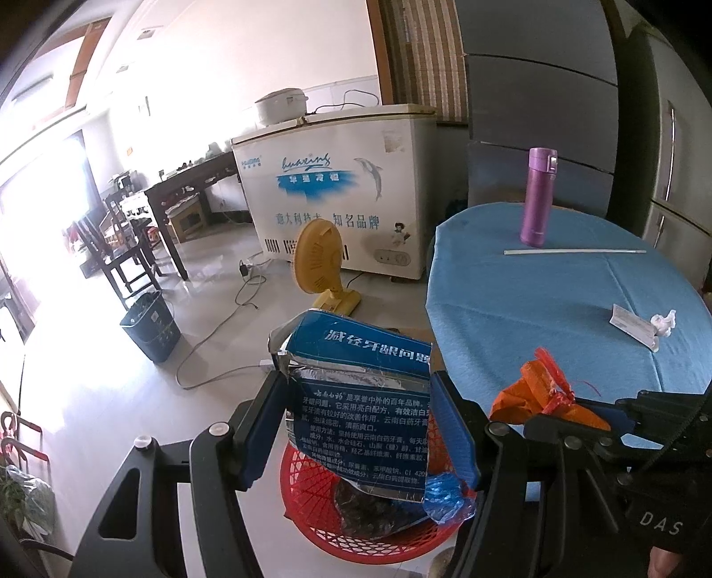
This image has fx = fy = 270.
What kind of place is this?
An indoor room, likely a home
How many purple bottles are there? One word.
One
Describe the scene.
A gripper holds a crumpled blue box with white Chinese text above a red plastic basket containing bags. Another gripper on the right holds something orange beside a table with a blue cover. Behind them are a white chest freezer, a yellow device on the floor, and a dark table with chairs.
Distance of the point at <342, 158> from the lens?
42.5 inches
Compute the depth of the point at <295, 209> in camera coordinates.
53.9 inches
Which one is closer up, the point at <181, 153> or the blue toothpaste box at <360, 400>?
the blue toothpaste box at <360, 400>
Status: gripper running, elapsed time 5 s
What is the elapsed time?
5 s
